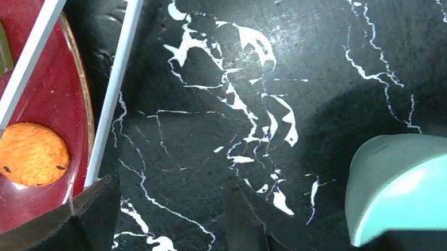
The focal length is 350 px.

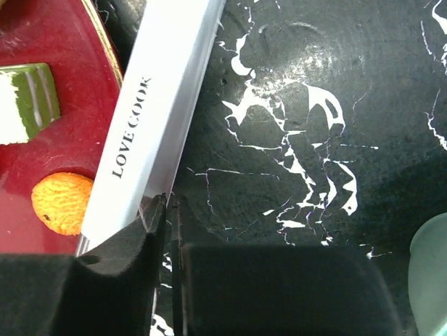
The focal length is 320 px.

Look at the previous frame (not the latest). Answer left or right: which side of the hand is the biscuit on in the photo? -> left
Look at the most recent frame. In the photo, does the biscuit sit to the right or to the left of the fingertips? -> left
